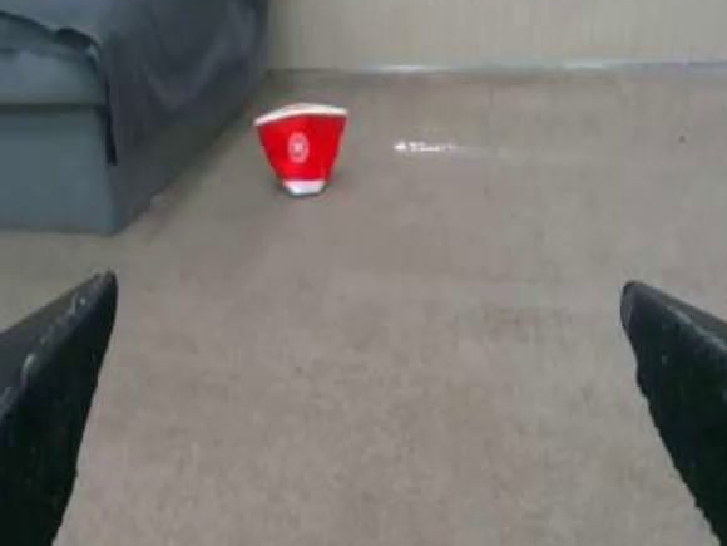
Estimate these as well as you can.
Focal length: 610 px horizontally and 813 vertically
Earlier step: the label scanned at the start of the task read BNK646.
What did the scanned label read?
The scanned label read BNK646.
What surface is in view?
A beige-grey floor
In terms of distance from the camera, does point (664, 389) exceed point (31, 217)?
no
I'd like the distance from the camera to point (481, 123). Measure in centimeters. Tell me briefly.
Looks like 123.4 cm.
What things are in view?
A red-and-white container, grey furniture with a draped cloth, the floor, a wall and two black gripper jaws
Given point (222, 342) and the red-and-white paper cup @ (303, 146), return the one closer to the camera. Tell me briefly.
Point (222, 342), I think.
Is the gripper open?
Yes, the gripper's jaws are wide apart.
